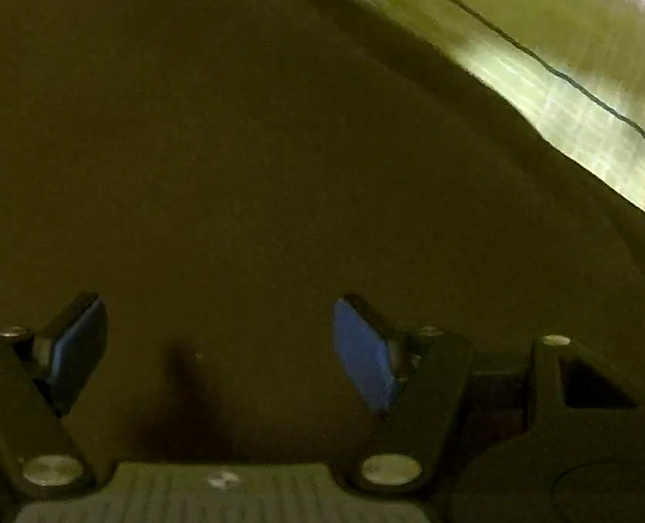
[request] 200 millimeters: is the checked bedsheet @ (582, 44) farther than that from the camera?
[reply] Yes.
[request] Could you estimate how far pixel (259, 102) is from the camera, in mm?
[reply] 229 millimeters.
[request] Along the viewing direction, how far away is pixel (229, 382), in mm?
[reply] 208 millimeters.
